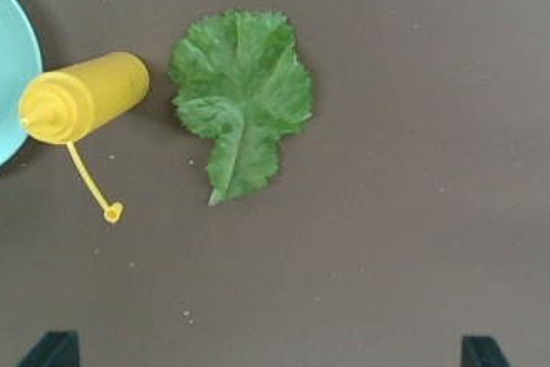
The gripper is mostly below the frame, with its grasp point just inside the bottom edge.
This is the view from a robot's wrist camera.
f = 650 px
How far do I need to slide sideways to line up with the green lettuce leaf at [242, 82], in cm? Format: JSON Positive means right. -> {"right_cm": -5.0}
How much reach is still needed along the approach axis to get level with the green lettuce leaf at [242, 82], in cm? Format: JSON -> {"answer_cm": 38.2}
